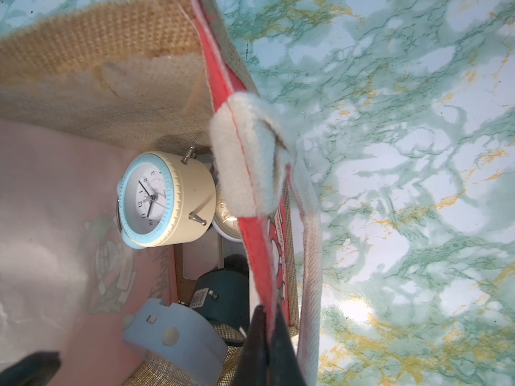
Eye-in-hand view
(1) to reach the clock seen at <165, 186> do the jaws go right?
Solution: no
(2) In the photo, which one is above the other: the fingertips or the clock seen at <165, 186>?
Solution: the clock seen at <165, 186>
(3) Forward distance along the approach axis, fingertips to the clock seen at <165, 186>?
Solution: about 120 millimeters
